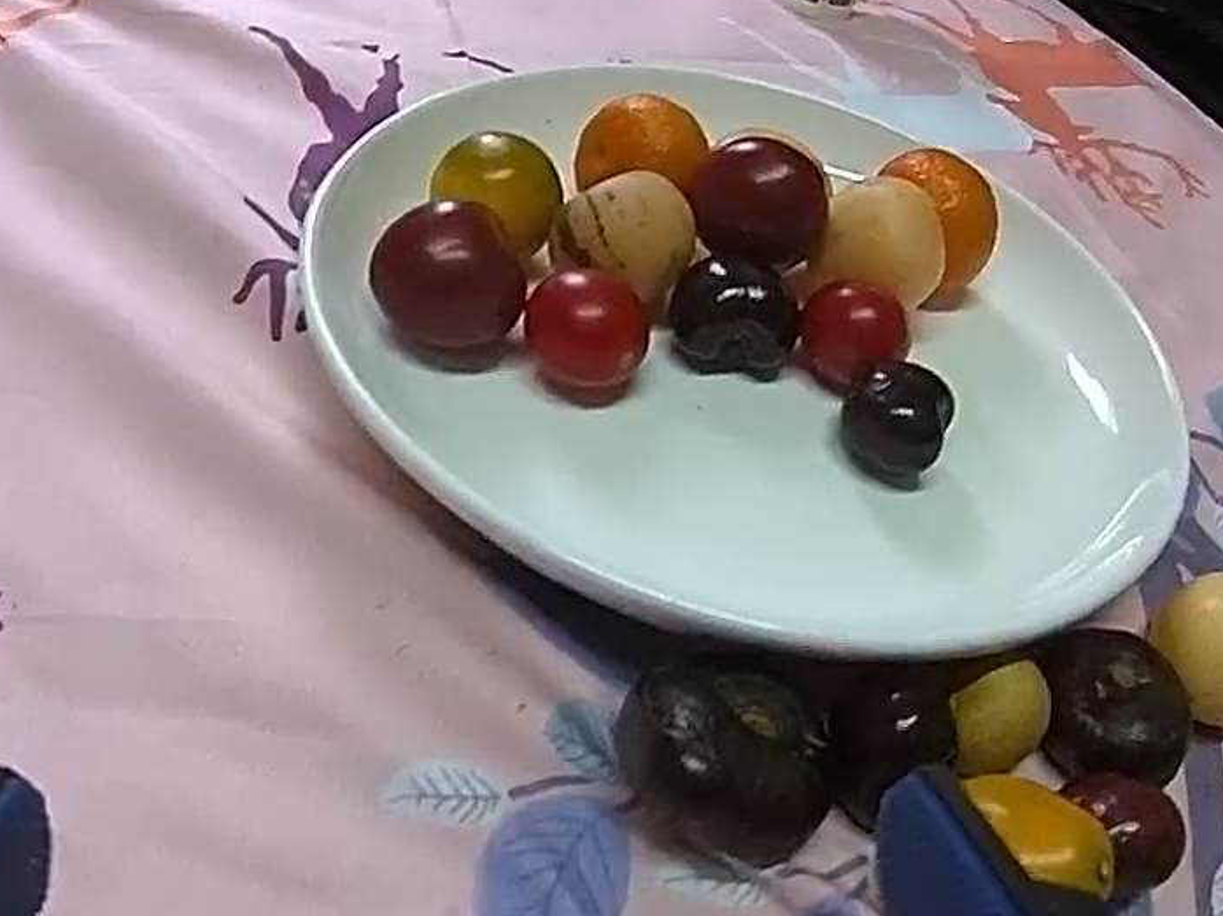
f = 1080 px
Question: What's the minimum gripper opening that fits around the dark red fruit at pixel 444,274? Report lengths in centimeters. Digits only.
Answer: 3.5

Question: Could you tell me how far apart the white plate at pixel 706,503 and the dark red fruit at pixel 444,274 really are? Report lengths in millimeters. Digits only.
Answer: 86

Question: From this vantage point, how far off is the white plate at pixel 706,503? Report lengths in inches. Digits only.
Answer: 10.1

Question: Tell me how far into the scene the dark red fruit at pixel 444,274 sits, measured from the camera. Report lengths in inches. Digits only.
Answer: 10.4

